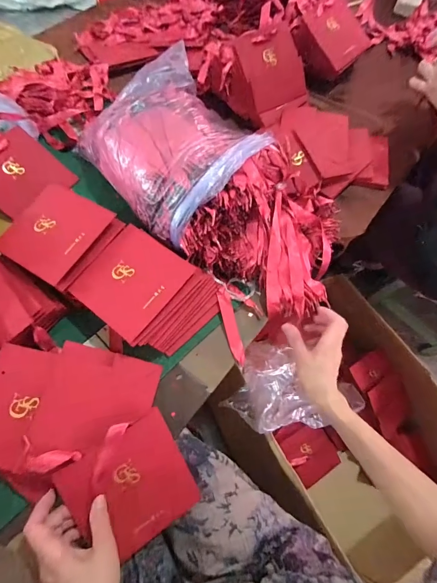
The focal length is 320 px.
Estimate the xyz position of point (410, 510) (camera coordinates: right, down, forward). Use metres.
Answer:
(0.227, 0.259, 0.376)

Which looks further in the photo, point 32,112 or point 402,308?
point 402,308

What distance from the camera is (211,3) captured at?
0.852 metres

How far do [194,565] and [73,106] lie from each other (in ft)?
2.789

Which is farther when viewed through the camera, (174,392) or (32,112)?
(32,112)

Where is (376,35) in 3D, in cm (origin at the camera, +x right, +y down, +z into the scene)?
(43.0, -69.6, 86.7)

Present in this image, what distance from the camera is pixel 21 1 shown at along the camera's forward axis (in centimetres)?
161.4

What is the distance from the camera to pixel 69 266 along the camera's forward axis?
1.503ft

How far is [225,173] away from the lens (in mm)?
474

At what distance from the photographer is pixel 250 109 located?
679 mm

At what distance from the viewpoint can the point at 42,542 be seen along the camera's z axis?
31.8cm

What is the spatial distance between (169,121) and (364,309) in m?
0.663

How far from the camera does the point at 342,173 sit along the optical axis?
2.004ft

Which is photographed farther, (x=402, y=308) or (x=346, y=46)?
(x=402, y=308)

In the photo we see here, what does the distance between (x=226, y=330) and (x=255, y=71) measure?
0.531 metres

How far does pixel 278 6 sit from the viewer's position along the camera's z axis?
714 mm

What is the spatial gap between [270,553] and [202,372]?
0.266 metres

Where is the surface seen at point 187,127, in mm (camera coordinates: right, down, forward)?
(-50, -262, 507)

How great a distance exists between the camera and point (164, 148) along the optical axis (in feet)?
1.623

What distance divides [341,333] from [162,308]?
270 millimetres

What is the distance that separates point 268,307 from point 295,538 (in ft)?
1.116

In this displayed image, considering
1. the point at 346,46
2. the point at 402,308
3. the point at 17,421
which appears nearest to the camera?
the point at 17,421

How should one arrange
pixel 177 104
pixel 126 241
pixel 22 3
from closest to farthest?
pixel 126 241 < pixel 177 104 < pixel 22 3
